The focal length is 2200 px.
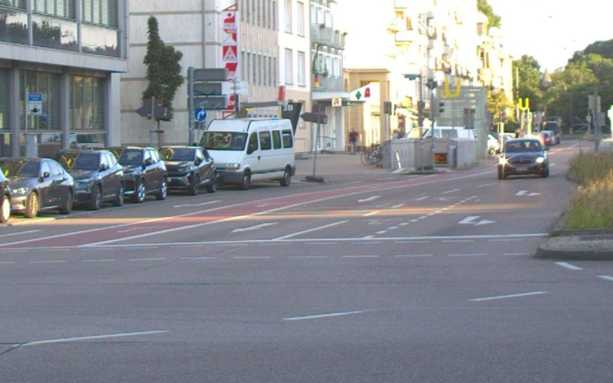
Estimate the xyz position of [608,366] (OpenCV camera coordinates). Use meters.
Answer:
(1.88, 1.08, 13.89)

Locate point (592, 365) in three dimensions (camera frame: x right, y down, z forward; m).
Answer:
(1.79, 1.09, 13.94)

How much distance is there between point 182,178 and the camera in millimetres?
66830

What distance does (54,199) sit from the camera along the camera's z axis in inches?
2113

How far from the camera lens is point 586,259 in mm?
27123

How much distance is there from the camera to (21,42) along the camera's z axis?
70.5 meters

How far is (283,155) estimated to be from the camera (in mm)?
77332

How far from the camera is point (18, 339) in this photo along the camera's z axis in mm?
15927

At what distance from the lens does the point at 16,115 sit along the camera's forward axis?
2873 inches

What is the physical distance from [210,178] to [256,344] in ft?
179

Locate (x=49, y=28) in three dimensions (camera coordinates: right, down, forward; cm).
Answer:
(-875, -550, 7458)

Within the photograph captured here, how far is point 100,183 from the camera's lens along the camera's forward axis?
5849 centimetres

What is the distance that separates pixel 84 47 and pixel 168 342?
63341 mm

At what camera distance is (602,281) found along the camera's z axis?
74.9 ft

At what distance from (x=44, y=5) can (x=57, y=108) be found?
3530 mm
